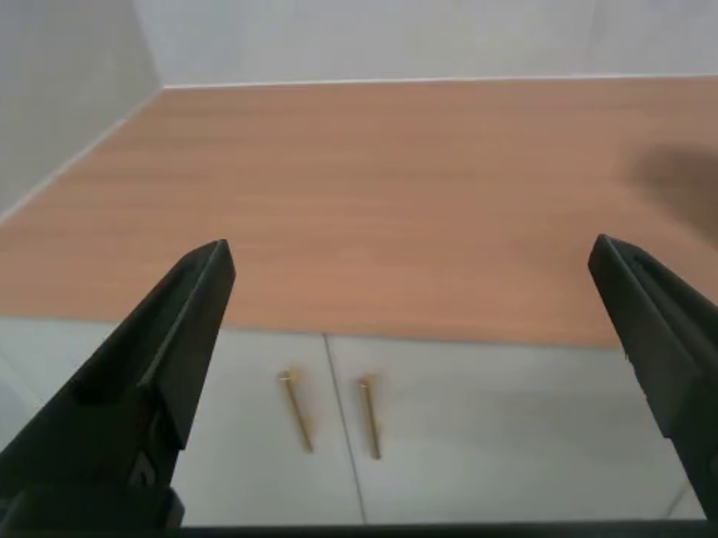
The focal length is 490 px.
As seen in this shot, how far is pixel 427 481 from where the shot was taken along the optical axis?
2.186 ft

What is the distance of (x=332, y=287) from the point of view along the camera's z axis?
18.64 inches

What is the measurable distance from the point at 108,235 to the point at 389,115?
1.431 feet

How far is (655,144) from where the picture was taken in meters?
0.631

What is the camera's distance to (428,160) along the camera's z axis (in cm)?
64.4

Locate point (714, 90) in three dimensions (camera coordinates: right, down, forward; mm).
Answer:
(566, -285, 746)

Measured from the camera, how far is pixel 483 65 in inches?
32.92

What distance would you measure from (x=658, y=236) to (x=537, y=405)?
0.704ft

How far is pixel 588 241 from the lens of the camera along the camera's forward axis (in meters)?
0.490

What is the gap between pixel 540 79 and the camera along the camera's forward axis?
0.835 m

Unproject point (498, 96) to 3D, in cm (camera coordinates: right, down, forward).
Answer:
(23.0, -28.4, 79.1)

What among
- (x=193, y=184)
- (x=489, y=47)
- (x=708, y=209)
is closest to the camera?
(x=708, y=209)

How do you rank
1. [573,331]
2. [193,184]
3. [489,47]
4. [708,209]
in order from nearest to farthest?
[573,331] < [708,209] < [193,184] < [489,47]

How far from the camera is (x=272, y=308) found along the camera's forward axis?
1.503ft

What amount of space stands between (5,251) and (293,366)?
1.243 ft

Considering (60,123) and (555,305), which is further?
(60,123)

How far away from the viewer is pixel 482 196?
1.865ft

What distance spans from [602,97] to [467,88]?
0.706ft

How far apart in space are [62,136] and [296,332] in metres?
0.547

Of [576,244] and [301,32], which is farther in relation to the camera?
[301,32]

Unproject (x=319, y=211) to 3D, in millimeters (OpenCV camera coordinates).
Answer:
(-46, -67, 574)

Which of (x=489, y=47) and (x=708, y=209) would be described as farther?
(x=489, y=47)

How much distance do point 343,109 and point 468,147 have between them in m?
0.239
